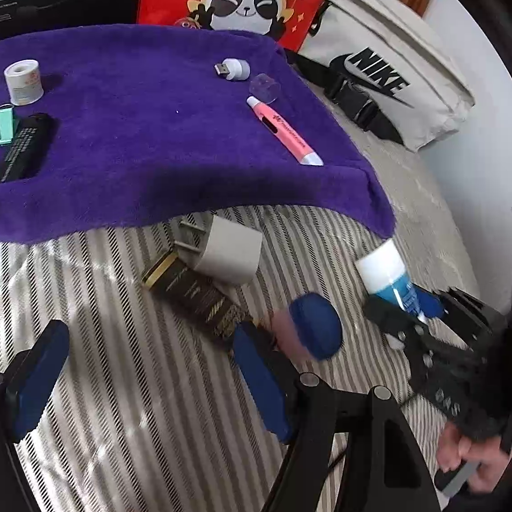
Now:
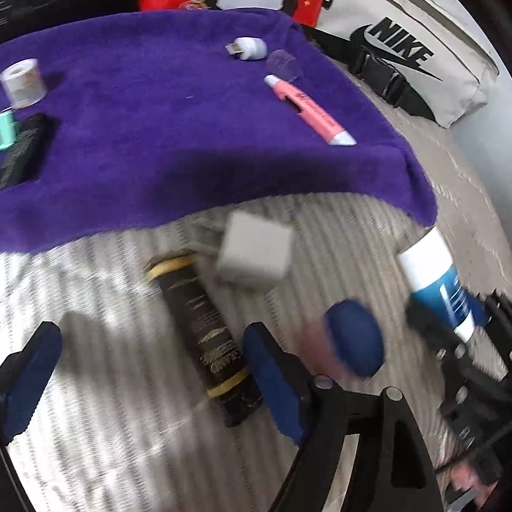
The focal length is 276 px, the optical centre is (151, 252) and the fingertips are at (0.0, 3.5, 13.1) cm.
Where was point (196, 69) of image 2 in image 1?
[187, 84]
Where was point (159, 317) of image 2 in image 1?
[146, 303]
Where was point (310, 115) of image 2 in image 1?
[285, 136]
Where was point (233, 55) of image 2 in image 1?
[220, 75]
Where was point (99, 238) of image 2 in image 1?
[94, 232]
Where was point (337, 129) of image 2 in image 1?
[307, 150]
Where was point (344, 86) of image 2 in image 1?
[318, 110]
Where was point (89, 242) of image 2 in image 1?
[84, 235]
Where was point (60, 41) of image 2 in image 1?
[62, 44]
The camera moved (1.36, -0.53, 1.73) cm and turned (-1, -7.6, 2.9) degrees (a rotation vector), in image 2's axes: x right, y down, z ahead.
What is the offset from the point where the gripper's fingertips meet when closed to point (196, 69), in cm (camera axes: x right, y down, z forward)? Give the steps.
In image 1: (187, 84)
Lens distortion: too large to triangulate
Depth ≈ 18.9 cm
Right of the camera ≈ 3.8 cm
Down from the camera ≈ -15.0 cm
From the fingertips = (right, down, depth) − fingertips = (3.8, -15.0, 18.9) − (0.0, 3.5, 13.1) = (3.8, -18.5, 5.8) cm
If I closed now, would that point be between the fingertips? no
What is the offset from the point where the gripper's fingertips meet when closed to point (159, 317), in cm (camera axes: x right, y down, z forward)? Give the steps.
In image 1: (146, 303)
Lens distortion: small
With the camera's turn undone = (146, 303) rotated by (1, 7.6, -2.9) degrees = (185, 298)
Shift in x = 185 − 159 = 26 px
Pixels from centre = 185 − 151 = 34 px
Depth = (focal length × move right − pixels from centre × move ahead) / shift = (276 × 1.36 − 34 × 1.73) / 26 = (375.36 − 58.82) / 26 = 316.54 / 26 = 12.2 cm
Right of the camera = (x − centre x) × depth / focal length = (159 − 151) × 12.2 / 276 = 0.4 cm
Down from the camera = (y − centre y) × depth / focal length = (317 − 252) × 12.2 / 276 = 2.9 cm
From the fingertips = (right, down, depth) − fingertips = (0.4, 2.9, 12.2) − (0.0, 3.5, 13.1) = (0.4, -0.6, -0.9) cm
If I closed now, would that point be between the fingertips? yes
